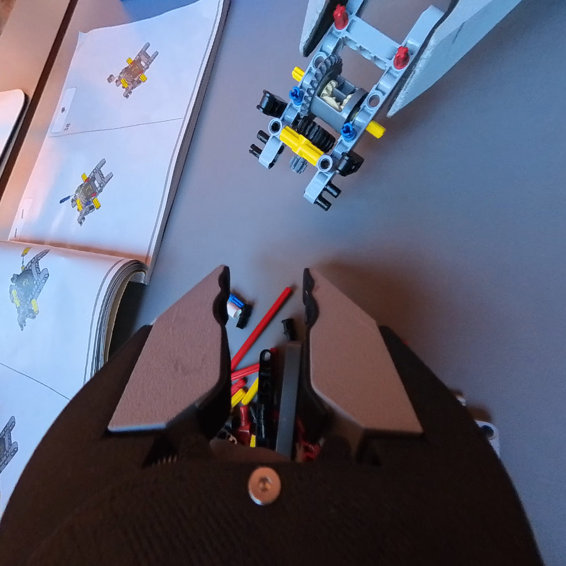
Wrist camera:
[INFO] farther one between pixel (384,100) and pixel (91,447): Pixel (384,100).
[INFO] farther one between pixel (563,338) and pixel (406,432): Pixel (563,338).
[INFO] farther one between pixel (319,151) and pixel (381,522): Pixel (319,151).
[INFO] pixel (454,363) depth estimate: 13.4cm.
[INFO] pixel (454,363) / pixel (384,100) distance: 12.6cm.
